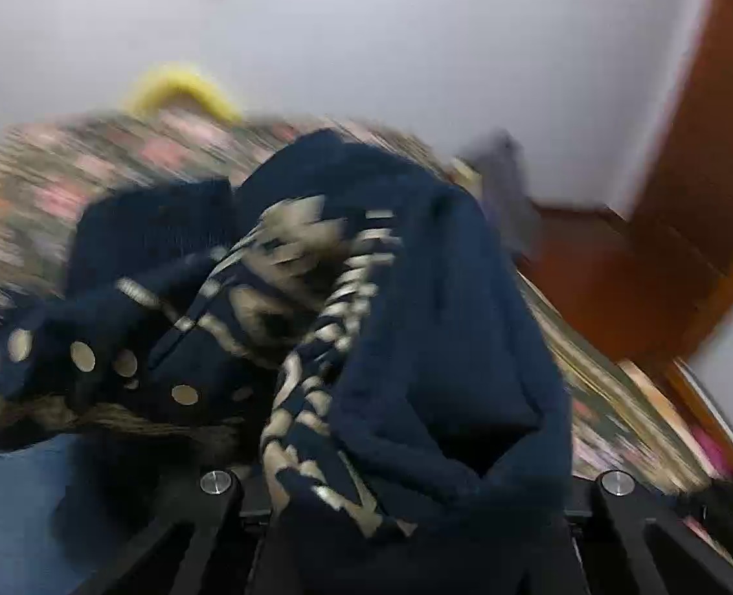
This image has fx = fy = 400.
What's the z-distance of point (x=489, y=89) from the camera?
Looks like 1.265 m.
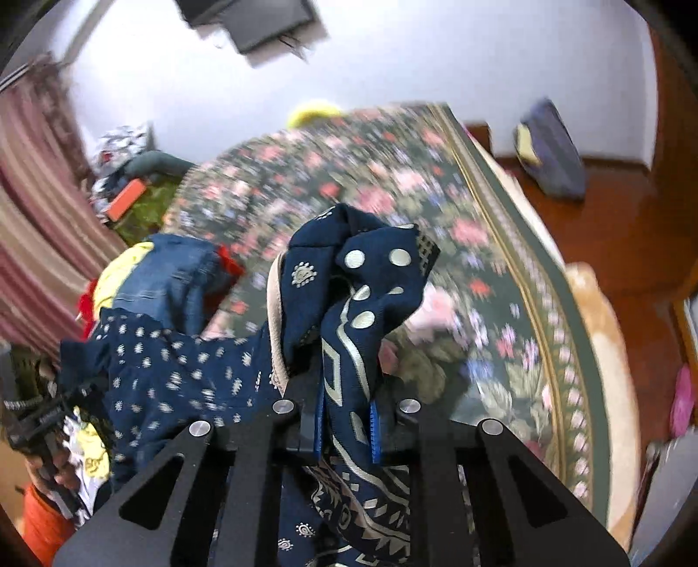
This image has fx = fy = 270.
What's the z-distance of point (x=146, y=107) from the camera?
Looks like 1.055 m.
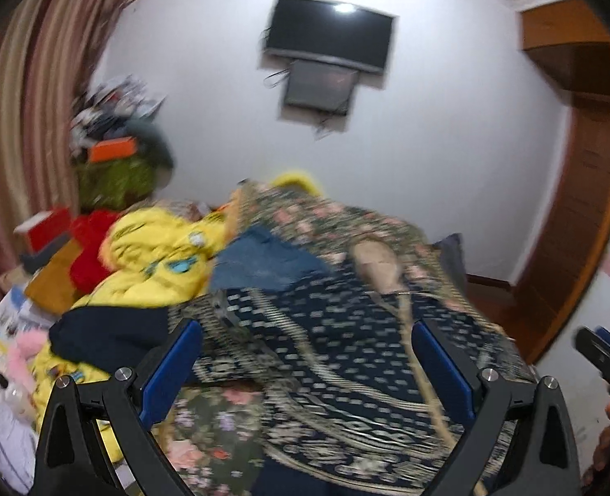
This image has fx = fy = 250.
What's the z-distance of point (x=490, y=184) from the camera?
Looks like 1.434 m.
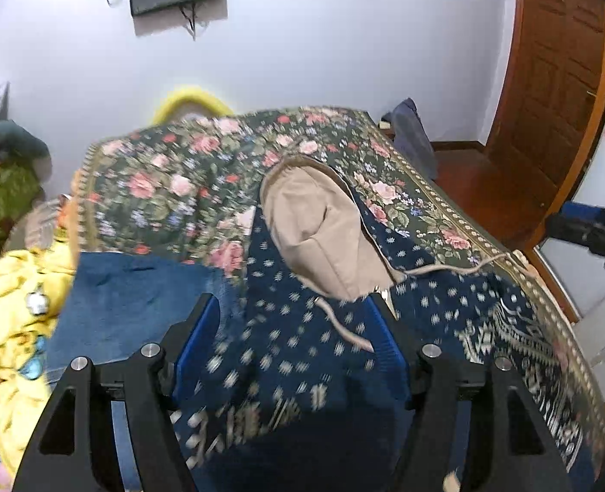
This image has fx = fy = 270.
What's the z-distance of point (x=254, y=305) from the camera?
Looks like 0.276 m.
